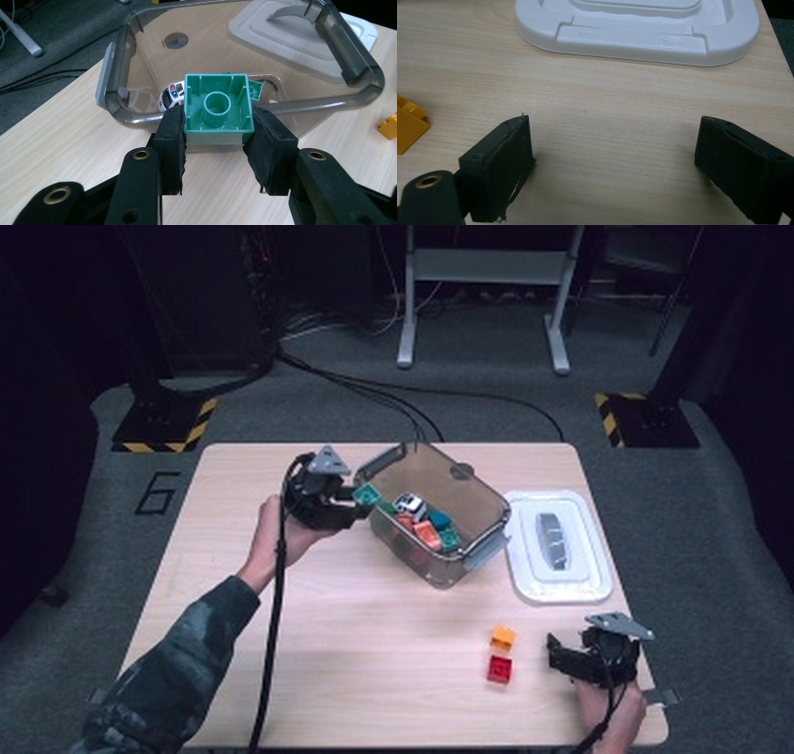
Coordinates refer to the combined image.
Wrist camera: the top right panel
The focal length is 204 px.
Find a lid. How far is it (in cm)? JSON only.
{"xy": [640, 23], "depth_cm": 14.2}
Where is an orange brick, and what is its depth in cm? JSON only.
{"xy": [407, 125], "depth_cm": 9.9}
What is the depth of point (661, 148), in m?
0.103
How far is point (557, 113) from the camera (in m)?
0.113
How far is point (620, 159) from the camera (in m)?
0.100
